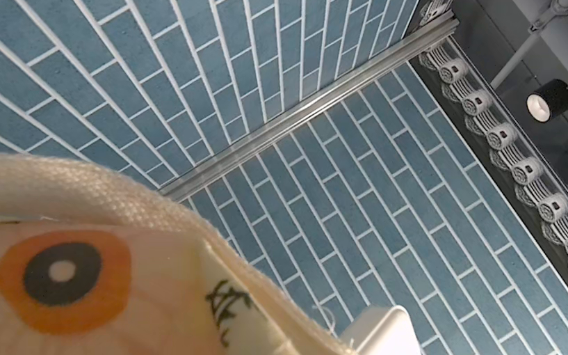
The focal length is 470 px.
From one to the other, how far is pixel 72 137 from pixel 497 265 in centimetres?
73.6

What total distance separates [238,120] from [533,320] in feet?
2.02

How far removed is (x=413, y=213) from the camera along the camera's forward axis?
882 mm

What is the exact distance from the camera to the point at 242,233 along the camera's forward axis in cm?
87.1

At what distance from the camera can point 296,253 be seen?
0.86 meters

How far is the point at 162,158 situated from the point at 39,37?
1.171ft

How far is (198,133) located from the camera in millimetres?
775

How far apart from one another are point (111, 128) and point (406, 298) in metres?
0.57

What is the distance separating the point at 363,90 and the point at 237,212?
0.34 meters

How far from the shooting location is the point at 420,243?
0.87 m

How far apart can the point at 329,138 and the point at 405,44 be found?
0.23 metres

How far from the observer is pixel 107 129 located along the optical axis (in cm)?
61.6

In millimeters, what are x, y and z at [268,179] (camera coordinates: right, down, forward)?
(-33, 8, 897)

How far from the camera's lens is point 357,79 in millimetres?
925

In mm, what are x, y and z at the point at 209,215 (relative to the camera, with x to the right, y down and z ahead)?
(-144, 70, 879)

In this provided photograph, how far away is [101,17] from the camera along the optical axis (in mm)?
455

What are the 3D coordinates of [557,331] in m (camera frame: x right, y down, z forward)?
(0.477, 0.254, 0.827)

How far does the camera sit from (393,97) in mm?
941
